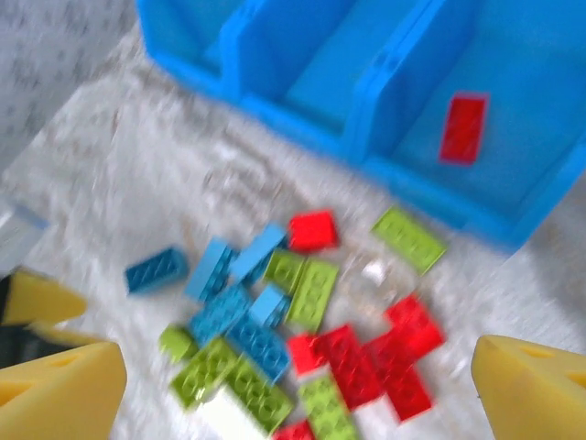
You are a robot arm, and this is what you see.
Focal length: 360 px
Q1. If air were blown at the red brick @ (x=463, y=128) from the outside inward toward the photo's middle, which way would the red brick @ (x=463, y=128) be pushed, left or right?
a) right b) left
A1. b

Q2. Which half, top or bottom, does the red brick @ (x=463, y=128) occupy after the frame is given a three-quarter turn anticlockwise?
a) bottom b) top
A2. a

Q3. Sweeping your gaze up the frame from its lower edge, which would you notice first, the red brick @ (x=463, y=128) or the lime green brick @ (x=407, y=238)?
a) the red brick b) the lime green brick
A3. b

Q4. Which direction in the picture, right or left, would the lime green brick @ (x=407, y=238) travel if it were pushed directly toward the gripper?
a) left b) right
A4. a

